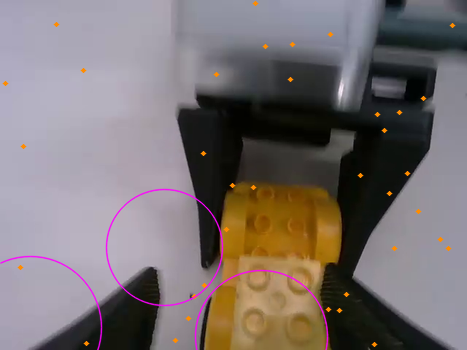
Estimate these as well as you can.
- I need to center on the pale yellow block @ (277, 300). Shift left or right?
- Right, that's it.
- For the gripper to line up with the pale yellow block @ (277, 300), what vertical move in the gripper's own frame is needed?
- 0.6 in down relative to the gripper axis.
